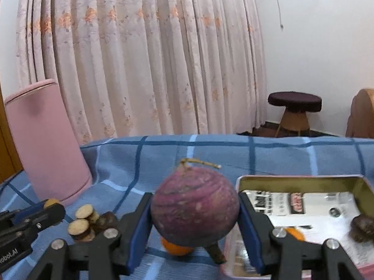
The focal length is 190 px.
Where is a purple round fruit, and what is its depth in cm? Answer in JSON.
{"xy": [195, 210], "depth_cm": 8.6}
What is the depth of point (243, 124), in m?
2.170
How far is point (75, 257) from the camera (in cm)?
6.2
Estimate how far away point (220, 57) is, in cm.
164.8
